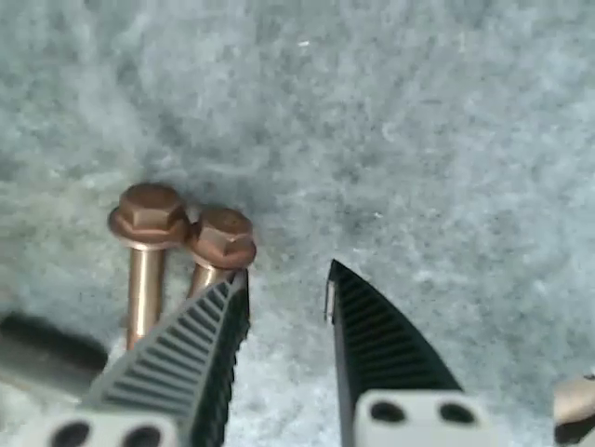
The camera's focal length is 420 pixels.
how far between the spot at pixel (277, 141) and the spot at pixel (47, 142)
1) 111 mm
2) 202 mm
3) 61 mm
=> 3)
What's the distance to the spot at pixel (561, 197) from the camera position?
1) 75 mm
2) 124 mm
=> 2)
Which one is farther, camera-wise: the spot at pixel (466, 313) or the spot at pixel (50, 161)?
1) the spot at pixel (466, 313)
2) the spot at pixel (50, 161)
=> 1)
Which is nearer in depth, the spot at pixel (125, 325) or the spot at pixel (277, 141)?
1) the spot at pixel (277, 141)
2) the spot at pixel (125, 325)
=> 1)
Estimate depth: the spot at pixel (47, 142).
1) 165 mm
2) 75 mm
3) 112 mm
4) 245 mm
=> 3)
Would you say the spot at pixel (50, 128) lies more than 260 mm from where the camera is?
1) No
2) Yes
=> 1)
